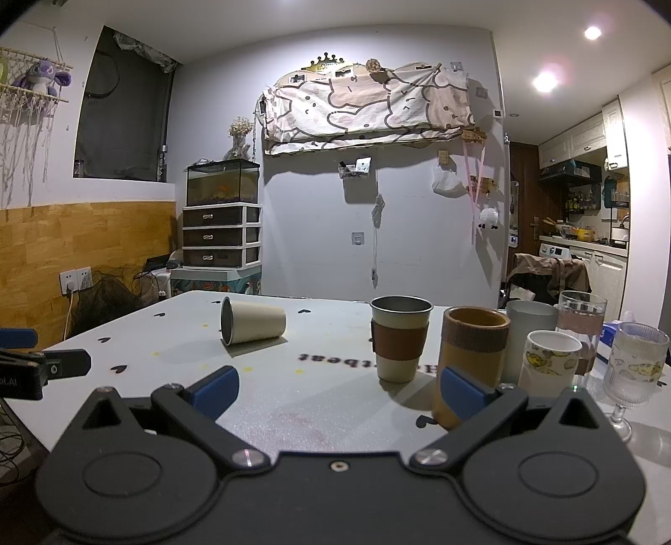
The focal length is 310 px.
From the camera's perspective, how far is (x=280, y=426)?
29.9 cm

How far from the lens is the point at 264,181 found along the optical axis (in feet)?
4.49

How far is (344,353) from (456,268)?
94.7 centimetres

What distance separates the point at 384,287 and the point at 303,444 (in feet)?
3.68

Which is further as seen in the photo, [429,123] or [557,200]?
[557,200]

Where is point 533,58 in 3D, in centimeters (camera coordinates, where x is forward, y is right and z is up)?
(111.7, 106.4, 129.8)

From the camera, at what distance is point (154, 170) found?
54.85 inches

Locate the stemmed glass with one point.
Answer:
[635, 369]

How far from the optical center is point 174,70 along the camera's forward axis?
1309 millimetres

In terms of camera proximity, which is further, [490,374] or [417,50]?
[417,50]

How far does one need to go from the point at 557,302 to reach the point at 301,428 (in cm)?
131.4

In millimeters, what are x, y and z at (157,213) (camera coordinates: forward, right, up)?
(1355, -940, 397)

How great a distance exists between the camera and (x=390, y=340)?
0.38m

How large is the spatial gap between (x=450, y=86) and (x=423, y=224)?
629mm

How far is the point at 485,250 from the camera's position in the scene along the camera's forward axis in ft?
4.04

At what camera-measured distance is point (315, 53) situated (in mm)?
1179

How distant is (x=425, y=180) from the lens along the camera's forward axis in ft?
4.02

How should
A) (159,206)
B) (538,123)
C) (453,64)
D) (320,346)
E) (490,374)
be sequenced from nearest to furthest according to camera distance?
(490,374)
(320,346)
(453,64)
(159,206)
(538,123)
